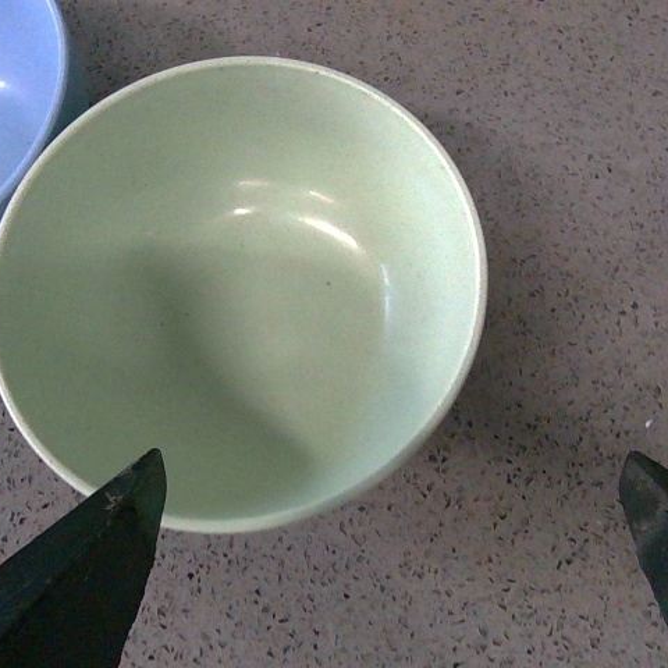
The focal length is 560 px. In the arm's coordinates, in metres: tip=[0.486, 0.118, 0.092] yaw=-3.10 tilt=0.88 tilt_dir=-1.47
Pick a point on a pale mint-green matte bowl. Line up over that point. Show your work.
Pale mint-green matte bowl: at (237, 272)
Going straight down, the gripper lands at: (376, 482)
Gap right in the picture ≈ -0.050 m
Gap up in the picture ≈ 0.079 m
Picture right, in the arm's axes = (cos(yaw), sin(yaw)) = (cos(-3.10), sin(-3.10)) = (-0.999, -0.042)
Picture up, in the arm's axes = (-sin(yaw), cos(yaw)) = (0.042, -0.999)
Move = gap right × picture right + gap up × picture up = -0.050 × (-0.999, -0.042) + 0.079 × (0.042, -0.999) = (0.053, -0.077) m
Target = tip + move = (0.486, 0.118) + (0.053, -0.077) = (0.539, 0.041) m
Distance to move = √(0.053² + (-0.077)²) = 0.093 m
Lined up to begin with (within 0.02 m)? 0.093 ≥ 0.02, so no
